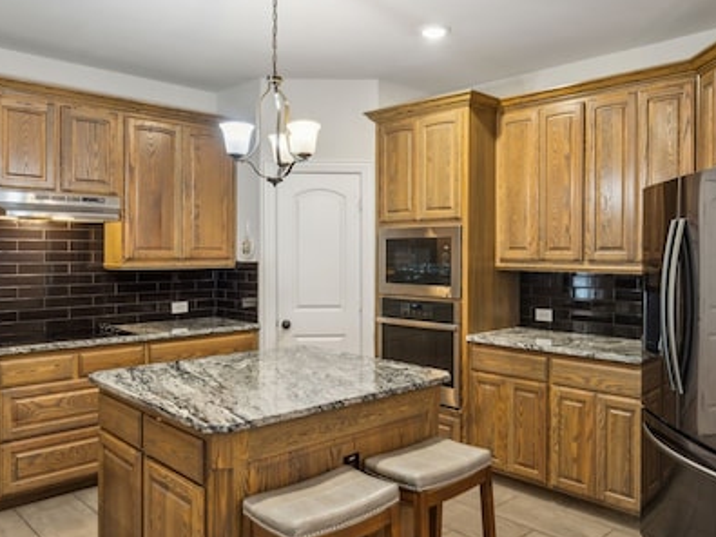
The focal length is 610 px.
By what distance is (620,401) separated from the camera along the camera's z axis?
316cm

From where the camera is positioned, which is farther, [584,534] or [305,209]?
[305,209]

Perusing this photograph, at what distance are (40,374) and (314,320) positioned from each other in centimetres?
173

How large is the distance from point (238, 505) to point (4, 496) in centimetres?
222

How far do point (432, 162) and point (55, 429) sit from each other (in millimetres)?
2774

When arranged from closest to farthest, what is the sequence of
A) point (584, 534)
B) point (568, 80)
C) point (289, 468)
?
1. point (289, 468)
2. point (584, 534)
3. point (568, 80)

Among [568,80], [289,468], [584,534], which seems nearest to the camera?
[289,468]

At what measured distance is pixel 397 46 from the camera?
3739 millimetres

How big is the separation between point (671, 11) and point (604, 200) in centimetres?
106

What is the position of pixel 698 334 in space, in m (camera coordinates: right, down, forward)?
(1.34, 0.26, 2.31)

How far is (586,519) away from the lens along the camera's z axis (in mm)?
3265

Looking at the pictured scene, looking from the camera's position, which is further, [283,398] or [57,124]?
[57,124]

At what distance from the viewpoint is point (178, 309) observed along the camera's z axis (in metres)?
4.90

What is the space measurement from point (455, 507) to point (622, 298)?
5.30 ft

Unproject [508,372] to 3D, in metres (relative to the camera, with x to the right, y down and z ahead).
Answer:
(0.91, 0.63, 3.65)

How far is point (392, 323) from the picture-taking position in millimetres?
4317

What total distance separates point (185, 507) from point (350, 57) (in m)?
2.91

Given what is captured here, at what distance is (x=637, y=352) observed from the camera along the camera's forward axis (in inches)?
128

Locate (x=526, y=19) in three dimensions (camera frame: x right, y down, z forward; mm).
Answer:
(918, -1353, 3214)

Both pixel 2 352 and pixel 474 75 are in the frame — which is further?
pixel 474 75

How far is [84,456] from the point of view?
3816 mm

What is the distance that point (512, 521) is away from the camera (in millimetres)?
3264

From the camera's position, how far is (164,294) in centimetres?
482
